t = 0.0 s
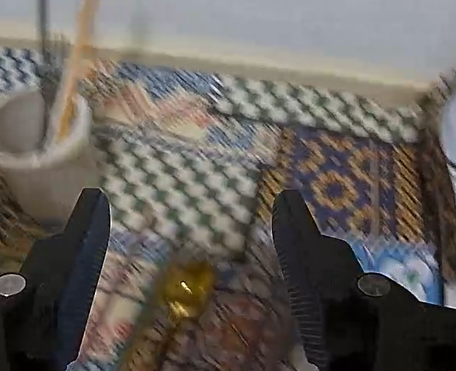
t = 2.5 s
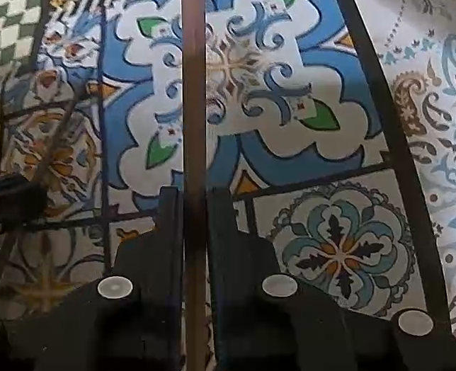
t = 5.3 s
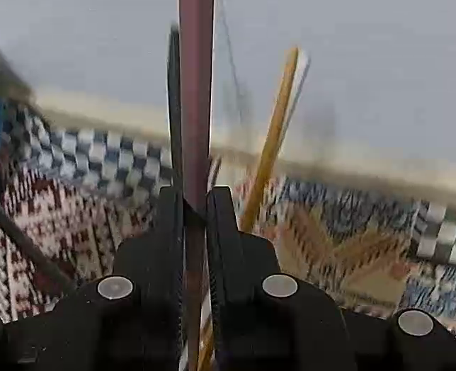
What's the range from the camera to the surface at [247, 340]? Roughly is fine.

8 cm

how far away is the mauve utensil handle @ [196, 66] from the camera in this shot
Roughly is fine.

9 cm

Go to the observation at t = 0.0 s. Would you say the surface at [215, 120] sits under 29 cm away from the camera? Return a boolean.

False

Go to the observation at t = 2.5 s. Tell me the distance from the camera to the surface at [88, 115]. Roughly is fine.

21 cm

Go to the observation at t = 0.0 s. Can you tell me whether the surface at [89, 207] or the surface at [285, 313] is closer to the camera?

The surface at [89, 207]

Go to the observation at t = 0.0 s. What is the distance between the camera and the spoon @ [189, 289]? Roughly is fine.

32 cm

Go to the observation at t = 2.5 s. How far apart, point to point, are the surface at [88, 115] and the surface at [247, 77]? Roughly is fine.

8 cm

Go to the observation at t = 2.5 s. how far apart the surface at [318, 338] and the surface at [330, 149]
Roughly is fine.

12 cm

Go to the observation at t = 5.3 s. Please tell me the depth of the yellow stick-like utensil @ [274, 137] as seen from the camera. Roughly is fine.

19 cm

